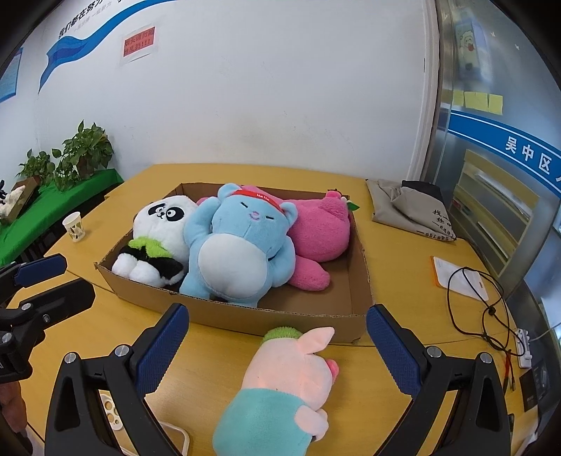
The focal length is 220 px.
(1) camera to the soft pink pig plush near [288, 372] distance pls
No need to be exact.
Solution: 18 cm
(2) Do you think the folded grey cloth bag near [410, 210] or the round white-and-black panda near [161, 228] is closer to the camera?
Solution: The round white-and-black panda
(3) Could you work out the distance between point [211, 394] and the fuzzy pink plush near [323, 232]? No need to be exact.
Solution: 30 cm
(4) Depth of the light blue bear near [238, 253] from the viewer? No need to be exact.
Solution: 26 cm
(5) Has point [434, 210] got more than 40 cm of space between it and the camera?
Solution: Yep
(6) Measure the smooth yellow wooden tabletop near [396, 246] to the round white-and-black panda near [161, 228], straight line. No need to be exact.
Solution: 52 cm
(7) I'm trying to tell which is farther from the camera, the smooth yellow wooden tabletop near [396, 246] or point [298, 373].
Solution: The smooth yellow wooden tabletop near [396, 246]
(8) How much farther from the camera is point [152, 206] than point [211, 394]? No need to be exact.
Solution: 11 cm
